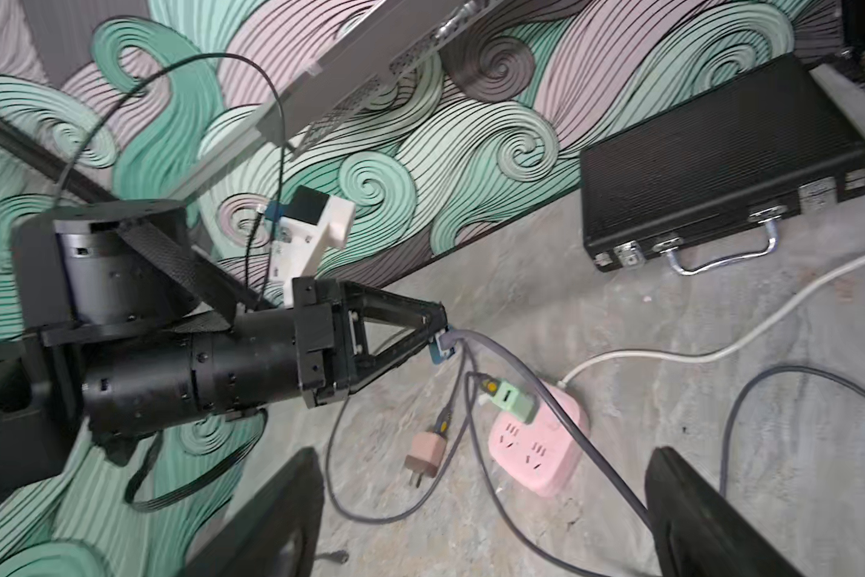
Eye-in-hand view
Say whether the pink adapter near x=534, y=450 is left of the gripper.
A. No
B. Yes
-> A.
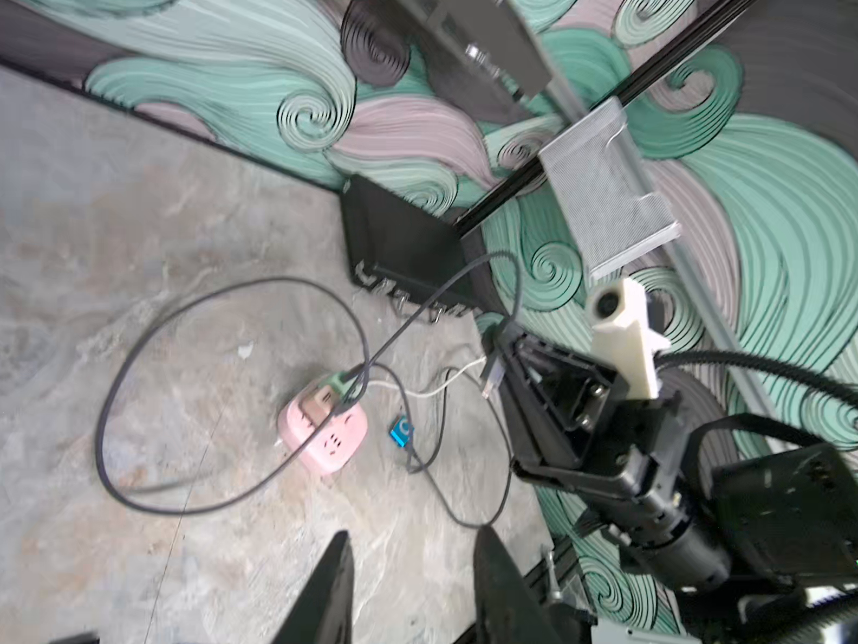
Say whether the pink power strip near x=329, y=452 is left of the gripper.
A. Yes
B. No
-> A.
